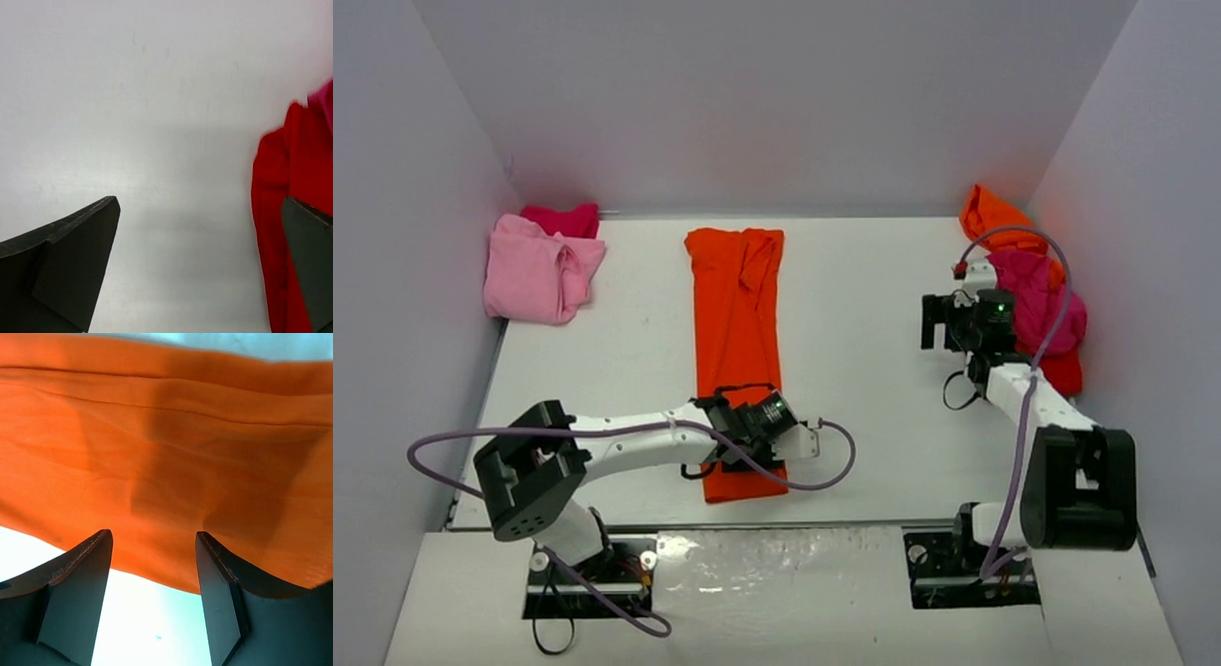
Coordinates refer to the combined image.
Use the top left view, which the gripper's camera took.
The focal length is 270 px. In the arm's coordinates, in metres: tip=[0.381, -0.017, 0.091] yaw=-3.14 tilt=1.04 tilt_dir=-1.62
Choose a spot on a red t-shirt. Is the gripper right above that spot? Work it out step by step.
Red t-shirt: pixel (332, 173)
Where the gripper would land: (191, 208)
Gap right in the image ~ 0.111 m
Gap up in the image ~ 0.027 m
Image right, in the arm's axes = (cos(yaw), sin(yaw)) = (cos(-3.14), sin(-3.14)) = (-1.000, -0.002)
Image up, in the arm's axes = (-sin(yaw), cos(yaw)) = (0.002, -1.000)
Move = gap right * image right + gap up * image up = 0.111 * (-1.000, -0.002) + 0.027 * (0.002, -1.000) = (-0.111, -0.027) m
Goal = tip + move = (0.381, -0.017) + (-0.111, -0.027) = (0.270, -0.044) m
Distance to move = sqrt((-0.111)**2 + (-0.027)**2) = 0.114 m
Lined up (within 0.02 m)? 0.114 >= 0.02, so no
